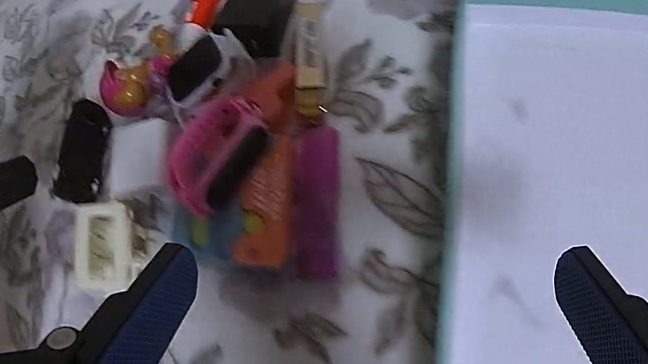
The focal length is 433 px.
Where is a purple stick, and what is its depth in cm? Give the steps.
Pixel: (317, 202)
Opposite edges: (294, 203), (339, 203)
Size in pixels = 339 - 294 = 45 px
Actual size ~ 2.3 cm
Depth = focal length * actual size / size in pixels = 433 * 2.3 / 45 = 22.1 cm
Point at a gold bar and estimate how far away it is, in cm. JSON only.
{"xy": [310, 61], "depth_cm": 24.0}
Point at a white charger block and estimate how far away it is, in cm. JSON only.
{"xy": [135, 159], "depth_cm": 22.1}
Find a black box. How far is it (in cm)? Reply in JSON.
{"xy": [260, 9], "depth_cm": 25.7}
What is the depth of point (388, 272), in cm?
19.8
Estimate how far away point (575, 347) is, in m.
0.163
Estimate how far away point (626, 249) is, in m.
0.180
